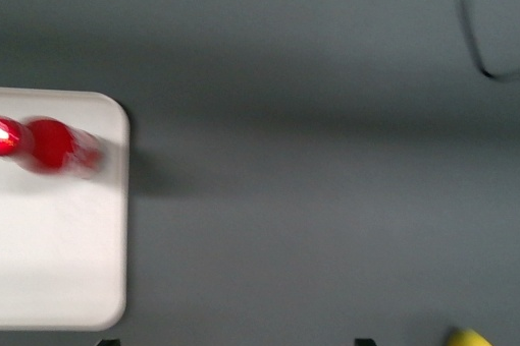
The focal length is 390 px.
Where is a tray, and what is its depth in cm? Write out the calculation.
Location: (18, 263)
Endpoints: (26, 329), (28, 89)
Size in pixels = √((28 - 26)² + (329 - 89)²) = 240 px
True size ≈ 27.5 cm
Distance from the camera = focal length · true size / size in pixels = 390 · 27.5 / 240 = 44.7 cm
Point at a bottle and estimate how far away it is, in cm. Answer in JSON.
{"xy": [38, 142], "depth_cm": 31.0}
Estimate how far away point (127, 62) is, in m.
0.451
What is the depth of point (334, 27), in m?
0.476
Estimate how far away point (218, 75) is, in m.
0.463
